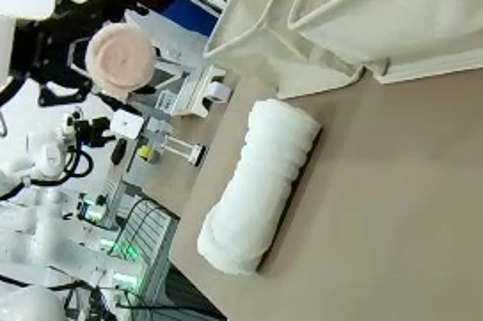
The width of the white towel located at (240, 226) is 7 centimetres.
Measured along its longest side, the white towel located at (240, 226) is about 21 centimetres.
